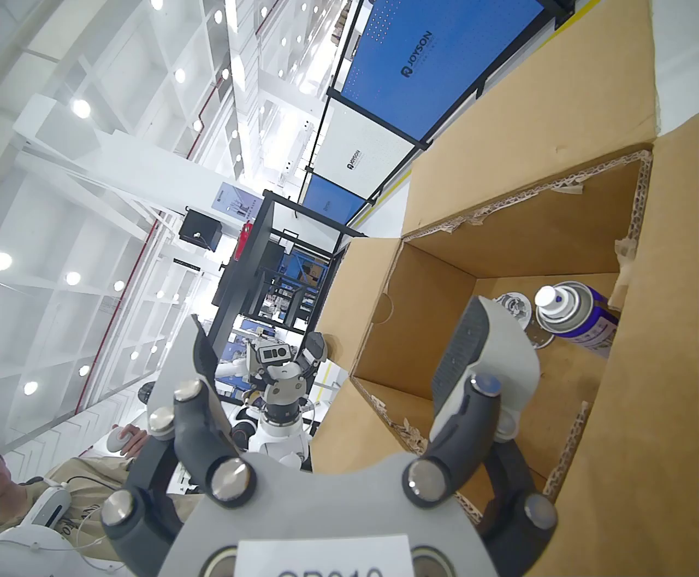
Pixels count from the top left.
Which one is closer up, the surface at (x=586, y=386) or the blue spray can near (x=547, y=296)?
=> It looks like the blue spray can near (x=547, y=296) is nearer.
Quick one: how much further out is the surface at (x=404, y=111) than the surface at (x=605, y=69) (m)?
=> Just about 2.314 m.
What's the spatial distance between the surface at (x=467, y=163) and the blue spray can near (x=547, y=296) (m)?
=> Somewhere around 0.160 m.
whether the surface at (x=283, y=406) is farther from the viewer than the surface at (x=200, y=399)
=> Yes
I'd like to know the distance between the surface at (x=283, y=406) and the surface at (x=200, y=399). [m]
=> I'd say 0.378 m.
